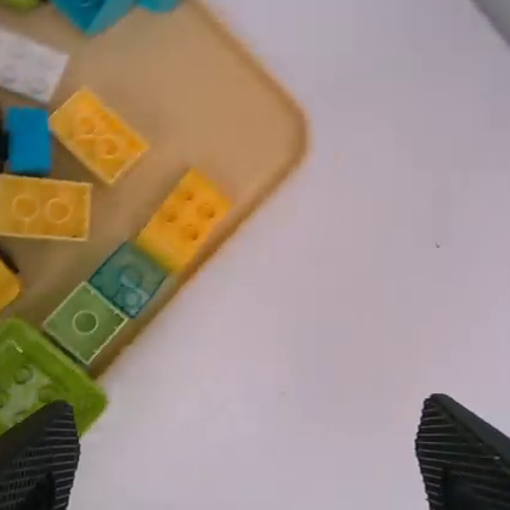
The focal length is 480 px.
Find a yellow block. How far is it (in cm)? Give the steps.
Position in the image: (86, 126)
Opposite edges: (63, 104), (130, 166)
Span in the image = √((130 - 63)² + (166 - 104)²) = 91 px
Physical span ≈ 5.0 cm
Distance from the camera = focal length · physical span / span in the image = 480 · 5.0 / 91 = 26.4 cm
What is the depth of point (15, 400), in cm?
23.4
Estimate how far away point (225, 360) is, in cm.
29.8
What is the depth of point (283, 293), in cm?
31.4
